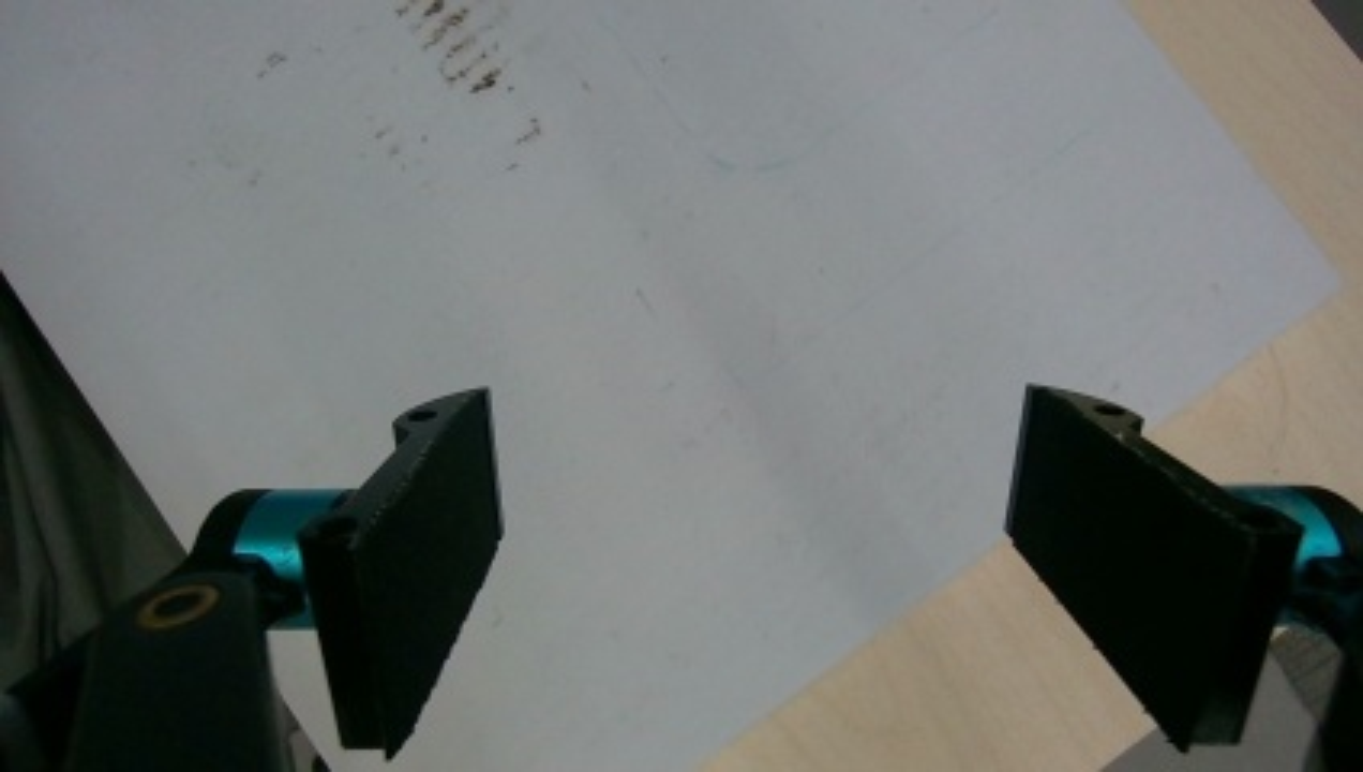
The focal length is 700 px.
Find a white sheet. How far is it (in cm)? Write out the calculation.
Location: (744, 223)
Edges: (81, 384), (1207, 384)
Size in the image = 1207 - 81 = 1126 px
True size: about 52.4 cm
Depth = focal length * true size / size in the image = 700 * 52.4 / 1126 = 32.6 cm
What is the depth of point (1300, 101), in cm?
34.7
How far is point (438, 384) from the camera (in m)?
0.322
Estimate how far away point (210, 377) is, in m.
0.325
